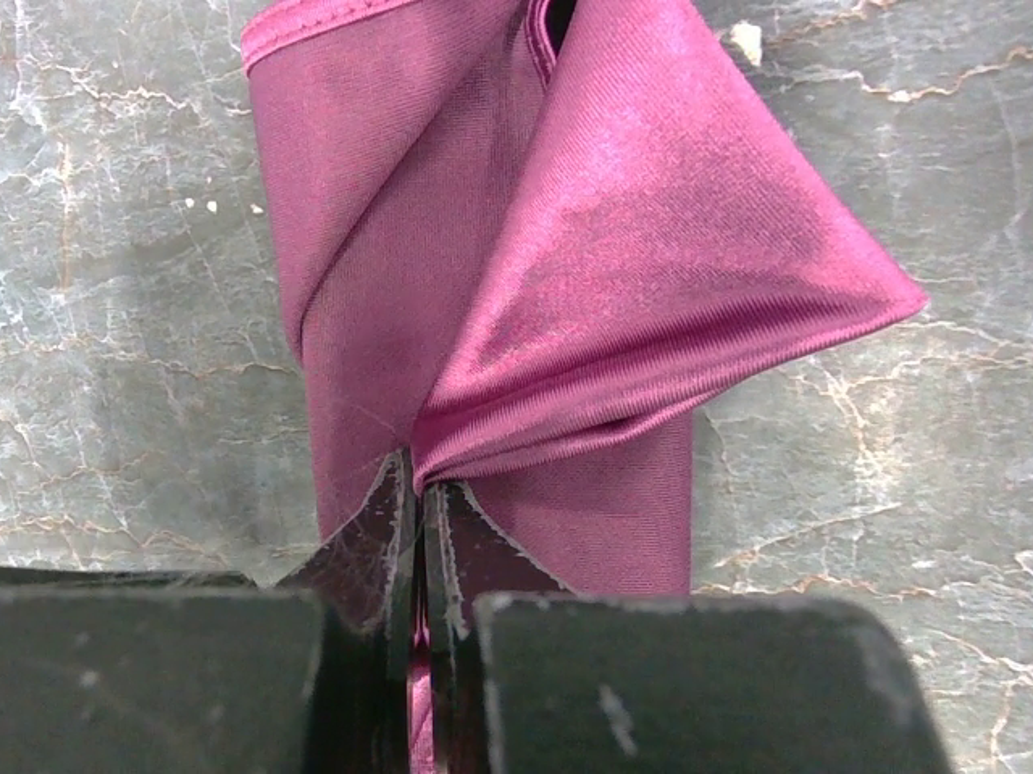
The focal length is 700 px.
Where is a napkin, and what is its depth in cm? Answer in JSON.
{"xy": [591, 274], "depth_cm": 12.6}
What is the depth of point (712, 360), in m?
0.122
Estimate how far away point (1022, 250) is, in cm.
11.4
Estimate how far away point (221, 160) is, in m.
0.172
